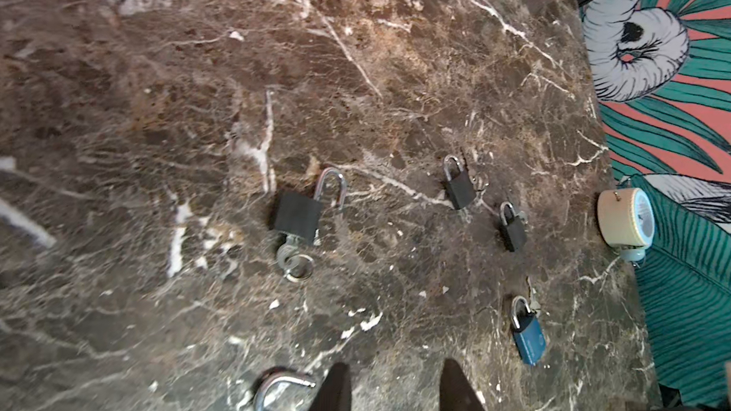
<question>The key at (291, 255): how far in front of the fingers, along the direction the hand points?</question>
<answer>133 mm</answer>
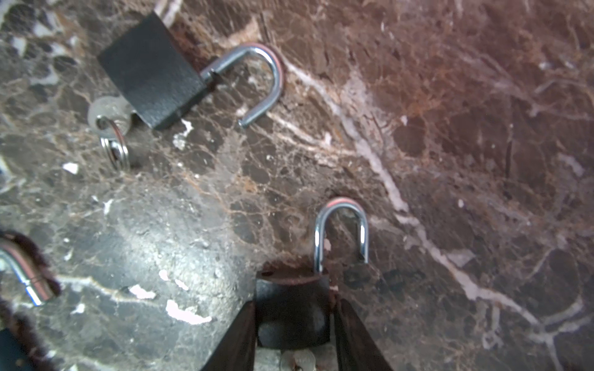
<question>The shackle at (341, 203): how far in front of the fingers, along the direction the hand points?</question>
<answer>20 mm</answer>
